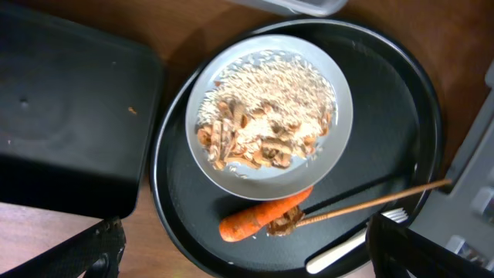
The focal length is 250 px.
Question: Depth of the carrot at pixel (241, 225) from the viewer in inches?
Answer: Estimated at 12.1 in.

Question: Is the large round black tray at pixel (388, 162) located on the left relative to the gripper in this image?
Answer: no

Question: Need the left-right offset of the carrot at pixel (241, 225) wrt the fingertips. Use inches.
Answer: About 0.3 in left.

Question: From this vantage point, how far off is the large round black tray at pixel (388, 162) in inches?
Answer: The large round black tray at pixel (388, 162) sits about 13.2 in away.

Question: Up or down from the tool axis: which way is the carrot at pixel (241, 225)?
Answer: In gripper coordinates, pointing straight at the carrot at pixel (241, 225) requires the gripper to move down.

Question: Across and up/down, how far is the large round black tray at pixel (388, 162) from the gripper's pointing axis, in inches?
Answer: The alignment correction needed for the large round black tray at pixel (388, 162) in gripper coordinates is 7.5 in right and 4.1 in down.

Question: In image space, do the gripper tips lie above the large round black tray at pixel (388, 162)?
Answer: No.

